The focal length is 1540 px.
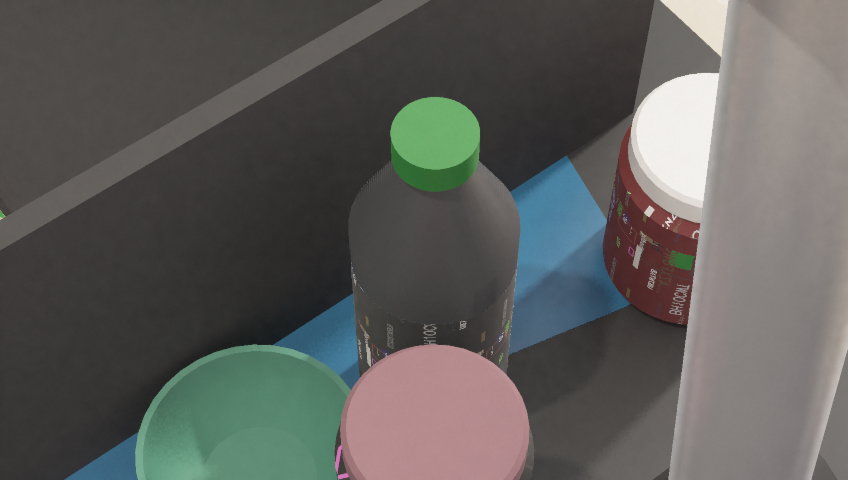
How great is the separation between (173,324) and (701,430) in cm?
25.5

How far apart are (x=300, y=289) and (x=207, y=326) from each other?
0.158 feet

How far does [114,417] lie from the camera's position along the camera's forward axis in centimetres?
63.8

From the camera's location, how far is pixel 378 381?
515mm

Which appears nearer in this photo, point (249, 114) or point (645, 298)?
point (249, 114)

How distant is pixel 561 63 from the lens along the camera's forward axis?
0.668 meters

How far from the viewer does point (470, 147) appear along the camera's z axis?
510mm

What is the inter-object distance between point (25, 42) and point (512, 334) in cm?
29.1

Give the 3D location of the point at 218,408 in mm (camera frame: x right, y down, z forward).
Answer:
(-87, 71, 651)

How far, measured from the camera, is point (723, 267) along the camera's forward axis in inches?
14.70

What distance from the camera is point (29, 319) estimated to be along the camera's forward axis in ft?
1.799

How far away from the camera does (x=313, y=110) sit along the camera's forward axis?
57.0 cm

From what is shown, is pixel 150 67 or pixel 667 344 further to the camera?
pixel 150 67

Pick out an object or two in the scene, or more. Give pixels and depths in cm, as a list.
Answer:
- bottle (434, 242): 53.3 cm

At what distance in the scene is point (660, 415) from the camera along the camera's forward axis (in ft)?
2.180

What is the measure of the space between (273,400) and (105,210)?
0.153 m

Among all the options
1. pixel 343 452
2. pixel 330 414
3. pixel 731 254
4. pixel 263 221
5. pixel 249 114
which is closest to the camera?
pixel 731 254

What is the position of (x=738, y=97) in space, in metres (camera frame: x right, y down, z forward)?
(0.067, -0.031, 0.329)
